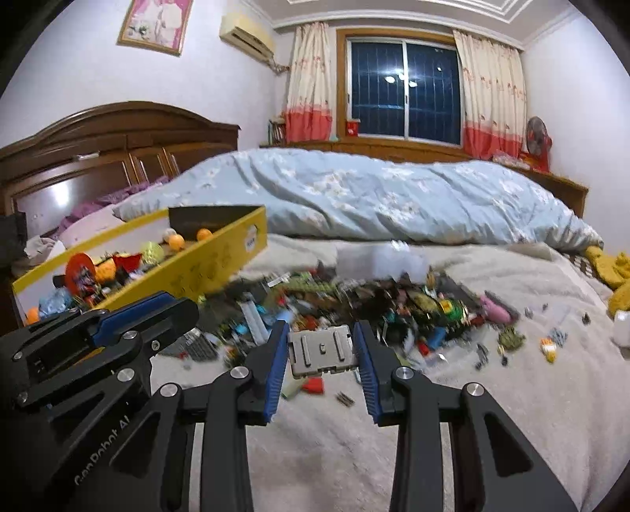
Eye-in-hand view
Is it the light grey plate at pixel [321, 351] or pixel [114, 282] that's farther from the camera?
Pixel [114, 282].
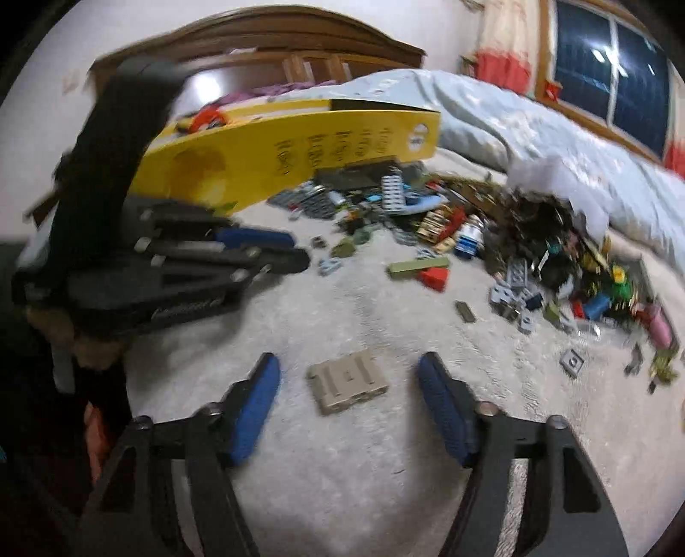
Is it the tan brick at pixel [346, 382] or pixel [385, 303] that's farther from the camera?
Pixel [385, 303].
